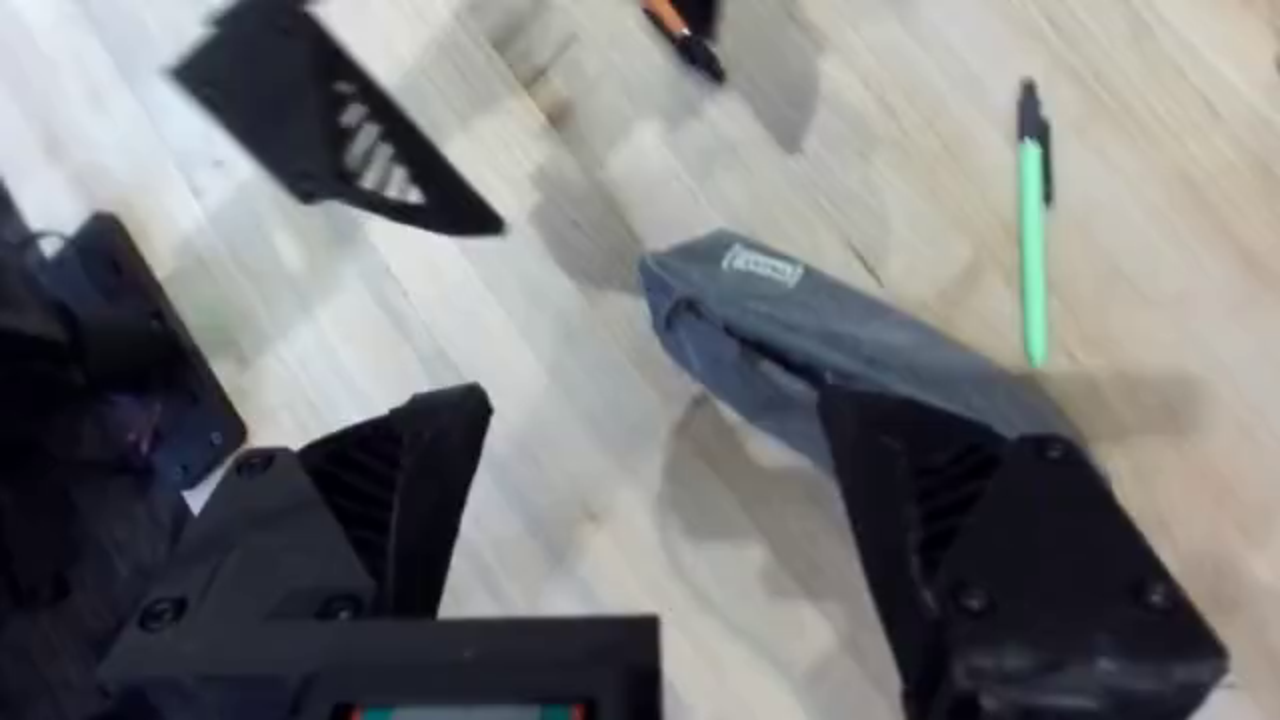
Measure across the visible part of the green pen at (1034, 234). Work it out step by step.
Actual span ≈ 14.4 cm
Endpoints: (1034, 81), (1034, 367)
Span in pixels = 367 - 81 = 286 px
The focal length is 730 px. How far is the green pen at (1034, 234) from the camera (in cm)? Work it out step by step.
Distance from the camera = focal length * actual span / span in pixels = 730 * 14.4 / 286 = 36.8 cm
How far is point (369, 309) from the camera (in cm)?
47.1
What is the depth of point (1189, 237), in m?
0.352
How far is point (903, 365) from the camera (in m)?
0.301
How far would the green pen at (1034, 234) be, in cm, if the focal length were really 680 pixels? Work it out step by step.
Distance from the camera = focal length * actual span / span in pixels = 680 * 14.4 / 286 = 34.2 cm
